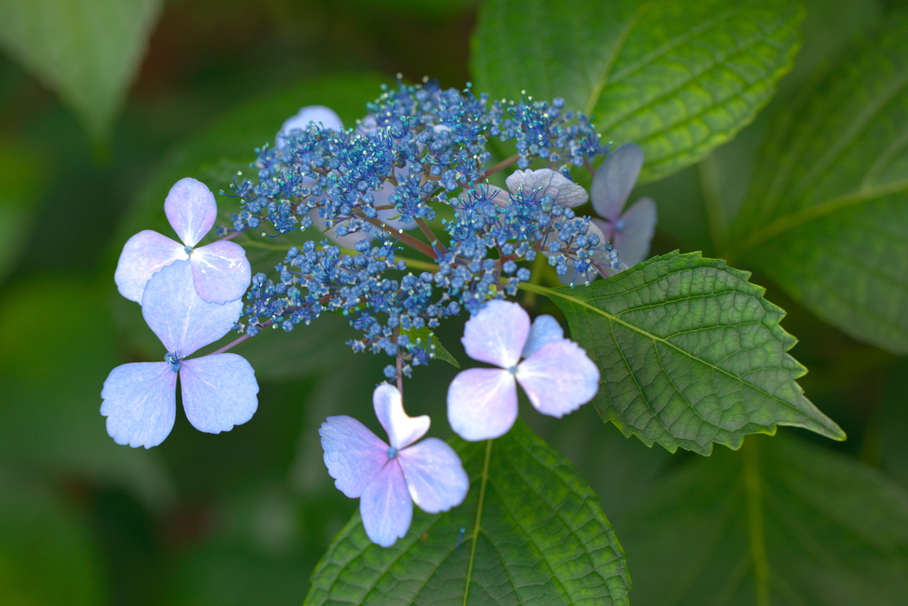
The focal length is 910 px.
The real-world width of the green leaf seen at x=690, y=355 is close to 3.8 cm.
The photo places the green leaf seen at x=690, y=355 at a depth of 17.6 cm.
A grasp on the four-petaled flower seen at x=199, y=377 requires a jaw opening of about 2.8 cm.
